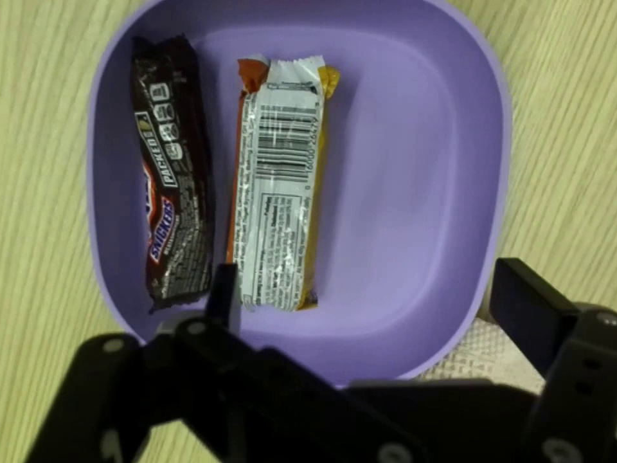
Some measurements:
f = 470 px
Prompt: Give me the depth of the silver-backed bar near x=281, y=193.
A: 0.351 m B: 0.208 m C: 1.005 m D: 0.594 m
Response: B

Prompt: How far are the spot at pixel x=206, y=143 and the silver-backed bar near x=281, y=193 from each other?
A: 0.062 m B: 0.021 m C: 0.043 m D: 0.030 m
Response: C

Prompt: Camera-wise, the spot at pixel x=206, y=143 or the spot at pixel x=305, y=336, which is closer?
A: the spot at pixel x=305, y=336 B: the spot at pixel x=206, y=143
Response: B

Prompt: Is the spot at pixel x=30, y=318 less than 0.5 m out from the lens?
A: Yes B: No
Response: A

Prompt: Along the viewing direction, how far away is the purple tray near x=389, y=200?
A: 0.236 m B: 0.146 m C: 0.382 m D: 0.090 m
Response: A

